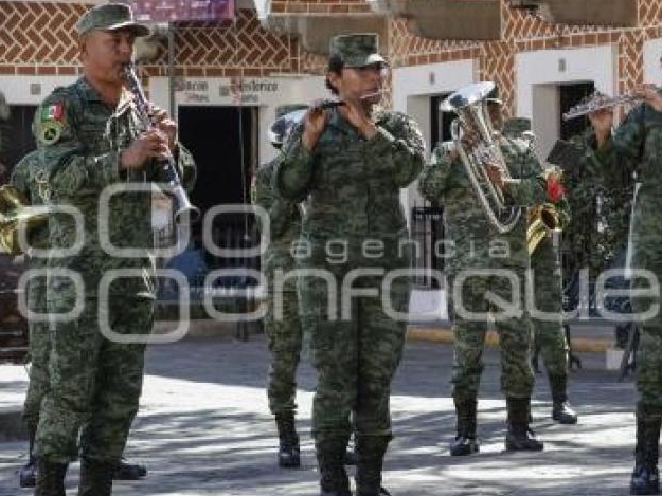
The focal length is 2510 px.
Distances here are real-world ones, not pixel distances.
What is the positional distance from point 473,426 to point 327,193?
3.11 metres

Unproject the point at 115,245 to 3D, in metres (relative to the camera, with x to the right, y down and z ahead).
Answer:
(-0.80, -0.01, 9.29)

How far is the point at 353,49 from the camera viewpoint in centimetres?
1010

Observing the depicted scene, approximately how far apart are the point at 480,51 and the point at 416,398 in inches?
347

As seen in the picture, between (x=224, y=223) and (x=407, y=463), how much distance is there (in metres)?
18.0

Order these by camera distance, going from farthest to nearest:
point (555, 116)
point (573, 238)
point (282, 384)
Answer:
point (555, 116)
point (573, 238)
point (282, 384)

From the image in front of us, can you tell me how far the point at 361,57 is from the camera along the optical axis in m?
10.1

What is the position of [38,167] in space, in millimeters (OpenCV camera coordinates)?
(-1104, -304, 9464)

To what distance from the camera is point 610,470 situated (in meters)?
11.7

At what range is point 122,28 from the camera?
932 centimetres

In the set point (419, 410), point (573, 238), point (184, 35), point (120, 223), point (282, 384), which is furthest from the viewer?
point (184, 35)

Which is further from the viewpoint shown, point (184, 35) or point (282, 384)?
point (184, 35)

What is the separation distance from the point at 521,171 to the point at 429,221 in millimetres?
12282

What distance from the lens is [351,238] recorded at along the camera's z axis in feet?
33.0

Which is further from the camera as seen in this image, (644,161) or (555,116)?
(555,116)

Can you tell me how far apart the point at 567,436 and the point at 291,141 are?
4.12 m

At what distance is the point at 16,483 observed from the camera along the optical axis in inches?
475

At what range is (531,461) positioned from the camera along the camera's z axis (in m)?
12.3

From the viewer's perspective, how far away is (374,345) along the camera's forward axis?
10.0 metres

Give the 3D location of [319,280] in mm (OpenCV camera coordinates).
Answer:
(-47, 133, 10117)

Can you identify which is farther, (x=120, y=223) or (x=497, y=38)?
(x=497, y=38)

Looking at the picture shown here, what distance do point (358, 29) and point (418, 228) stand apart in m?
2.73

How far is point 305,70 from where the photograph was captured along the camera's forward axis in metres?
29.8
